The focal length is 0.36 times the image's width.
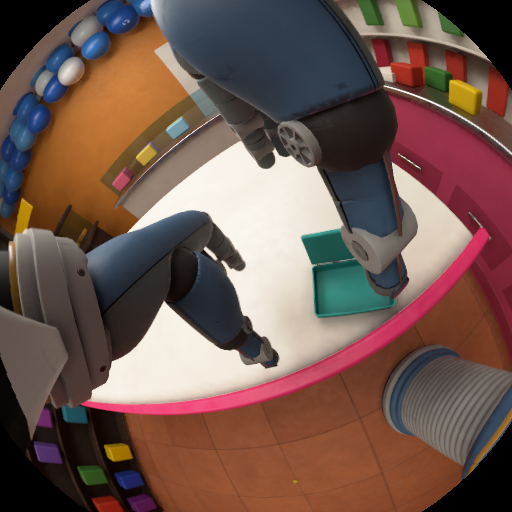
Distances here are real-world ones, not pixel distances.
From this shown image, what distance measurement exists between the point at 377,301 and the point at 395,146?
144.4 centimetres

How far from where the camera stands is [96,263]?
6.2 centimetres

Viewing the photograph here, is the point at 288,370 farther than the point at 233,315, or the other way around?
the point at 288,370

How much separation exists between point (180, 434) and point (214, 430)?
480 mm

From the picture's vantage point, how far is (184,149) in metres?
1.850

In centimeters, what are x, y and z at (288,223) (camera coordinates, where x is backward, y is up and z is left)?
(-45.3, 8.2, -8.2)

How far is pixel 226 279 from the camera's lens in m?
0.132

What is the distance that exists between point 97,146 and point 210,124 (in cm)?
180.2

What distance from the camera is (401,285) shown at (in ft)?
0.263

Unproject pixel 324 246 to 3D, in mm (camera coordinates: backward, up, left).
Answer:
(-283, 15, -111)

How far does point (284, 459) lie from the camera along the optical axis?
0.724 metres

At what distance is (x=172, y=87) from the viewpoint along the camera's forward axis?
1528mm

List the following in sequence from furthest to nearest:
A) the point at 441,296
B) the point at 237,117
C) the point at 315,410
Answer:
the point at 315,410 > the point at 441,296 > the point at 237,117

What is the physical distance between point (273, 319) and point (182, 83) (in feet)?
9.418

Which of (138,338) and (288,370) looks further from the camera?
(288,370)

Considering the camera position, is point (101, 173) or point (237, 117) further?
point (101, 173)

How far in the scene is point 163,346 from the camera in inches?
17.67

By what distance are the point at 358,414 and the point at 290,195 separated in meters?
1.337

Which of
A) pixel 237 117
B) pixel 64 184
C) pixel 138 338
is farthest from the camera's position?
pixel 64 184

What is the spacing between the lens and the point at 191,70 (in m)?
0.067

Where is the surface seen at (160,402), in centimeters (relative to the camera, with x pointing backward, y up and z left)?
(-36.4, -42.7, 27.9)

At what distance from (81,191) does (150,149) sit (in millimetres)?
1673

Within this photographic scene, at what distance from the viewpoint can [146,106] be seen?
1588 millimetres
